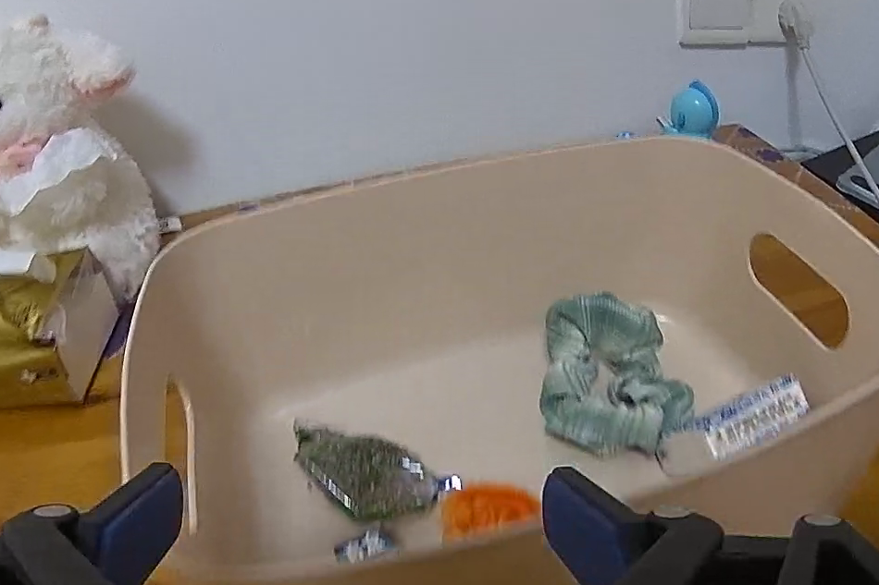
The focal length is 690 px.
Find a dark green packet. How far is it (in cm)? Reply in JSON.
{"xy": [365, 470], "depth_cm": 29.3}
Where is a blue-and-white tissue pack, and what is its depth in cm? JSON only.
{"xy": [749, 424], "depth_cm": 25.9}
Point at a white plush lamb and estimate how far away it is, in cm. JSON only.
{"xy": [41, 152], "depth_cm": 42.0}
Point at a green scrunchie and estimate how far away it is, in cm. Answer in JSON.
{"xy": [605, 373], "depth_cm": 32.9}
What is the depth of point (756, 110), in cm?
61.5
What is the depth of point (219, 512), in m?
0.270
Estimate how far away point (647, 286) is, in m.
0.369
